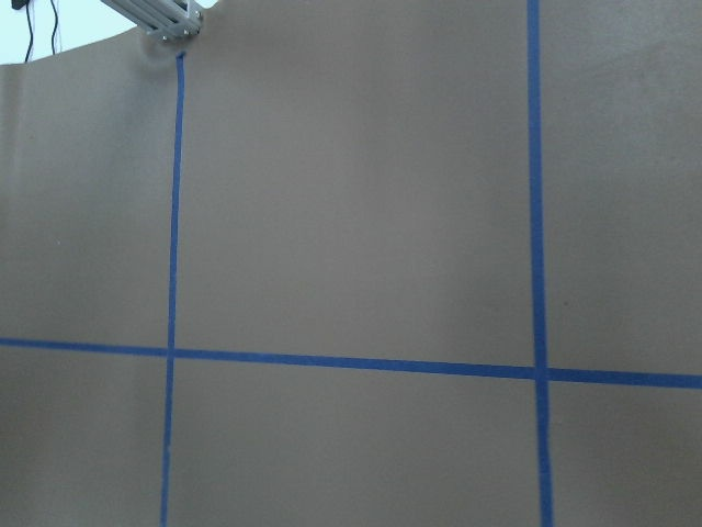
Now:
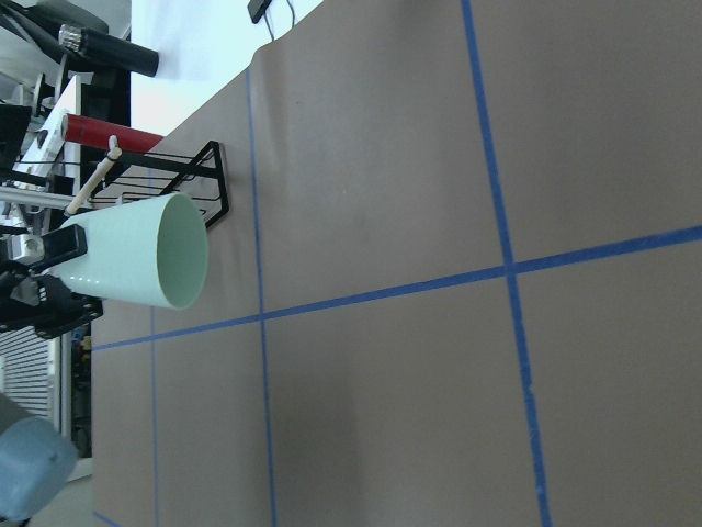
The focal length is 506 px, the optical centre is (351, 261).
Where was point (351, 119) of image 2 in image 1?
[75, 176]
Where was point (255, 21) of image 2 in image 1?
[16, 8]
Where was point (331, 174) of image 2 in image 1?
[50, 219]
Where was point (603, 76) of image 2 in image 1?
[251, 228]
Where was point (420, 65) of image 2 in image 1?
[138, 156]
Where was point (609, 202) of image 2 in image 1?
[236, 321]
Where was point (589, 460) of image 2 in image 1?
[192, 502]
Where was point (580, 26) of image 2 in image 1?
[245, 184]
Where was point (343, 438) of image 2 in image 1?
[23, 462]
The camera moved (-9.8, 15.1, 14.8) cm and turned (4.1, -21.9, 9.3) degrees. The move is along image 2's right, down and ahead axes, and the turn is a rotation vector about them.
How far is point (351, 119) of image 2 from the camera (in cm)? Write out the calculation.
Match in image 1: (75, 176)
Lens distortion: small
With the camera's turn undone = (75, 176) rotated by (-4.1, 21.9, -9.3) degrees = (286, 246)
Shift in y = 246 − 119 = 127 px
Pixels from centre = 246 − 261 = -15 px
Depth = (focal length × move down − pixels from centre × move ahead) / shift = (506 × 15.1 − (-15) × 14.8) / 127 = (7640.6 − (-222)) / 127 = 7862.6 / 127 = 61.9 cm
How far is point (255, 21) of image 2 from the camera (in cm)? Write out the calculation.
Match in image 1: (16, 8)
Lens distortion: small
With the camera's turn undone = (16, 8) rotated by (-4.1, 21.9, -9.3) degrees = (226, 120)
Shift in y = 120 − 21 = 99 px
Pixels from centre = 120 − 261 = -141 px
Depth = (focal length × move down − pixels from centre × move ahead) / shift = (506 × 15.1 − (-141) × 14.8) / 99 = (7640.6 − (-2086.8)) / 99 = 9727.4 / 99 = 98.3 cm
